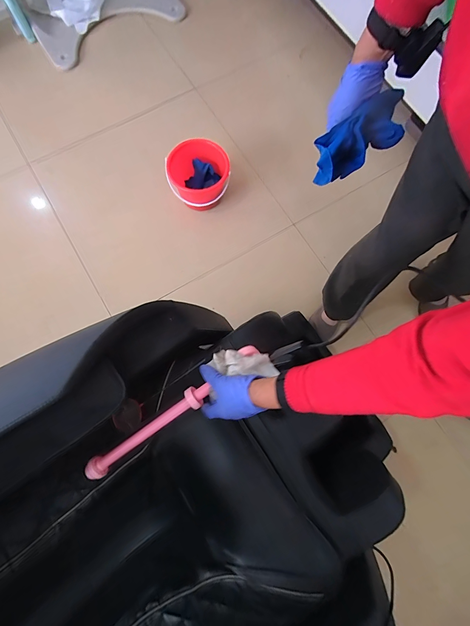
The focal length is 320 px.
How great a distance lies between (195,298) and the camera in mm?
1186

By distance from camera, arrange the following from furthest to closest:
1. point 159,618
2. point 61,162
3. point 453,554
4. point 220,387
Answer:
point 61,162 > point 453,554 > point 159,618 > point 220,387

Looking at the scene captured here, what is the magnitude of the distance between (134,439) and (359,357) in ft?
1.52

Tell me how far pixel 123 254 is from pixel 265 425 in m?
0.93

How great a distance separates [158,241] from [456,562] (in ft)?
5.08

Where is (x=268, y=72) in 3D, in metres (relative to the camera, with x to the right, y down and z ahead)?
(0.160, -1.139, 1.493)

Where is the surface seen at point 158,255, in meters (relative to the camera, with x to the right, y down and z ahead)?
(-0.305, -0.232, 1.264)

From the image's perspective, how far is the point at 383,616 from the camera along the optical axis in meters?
0.52

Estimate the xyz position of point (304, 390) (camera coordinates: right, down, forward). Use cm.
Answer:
(9.0, 9.9, 40.7)

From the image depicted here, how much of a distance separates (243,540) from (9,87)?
1.87 m

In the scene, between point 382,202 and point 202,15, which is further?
point 202,15

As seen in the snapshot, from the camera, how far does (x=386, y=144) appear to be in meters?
0.57

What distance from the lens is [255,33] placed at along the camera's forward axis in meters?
1.53

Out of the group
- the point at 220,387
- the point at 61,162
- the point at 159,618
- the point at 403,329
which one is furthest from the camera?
the point at 61,162

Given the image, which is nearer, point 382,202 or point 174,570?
point 174,570

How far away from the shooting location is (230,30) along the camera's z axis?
1.52 metres

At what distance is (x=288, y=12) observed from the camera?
1544mm

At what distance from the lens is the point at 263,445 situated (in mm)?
653

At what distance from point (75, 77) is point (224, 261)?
1.14 metres

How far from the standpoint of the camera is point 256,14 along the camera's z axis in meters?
1.55

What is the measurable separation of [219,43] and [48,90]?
32.07 inches

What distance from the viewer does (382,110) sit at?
56.5 cm

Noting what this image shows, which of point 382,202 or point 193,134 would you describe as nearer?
point 382,202
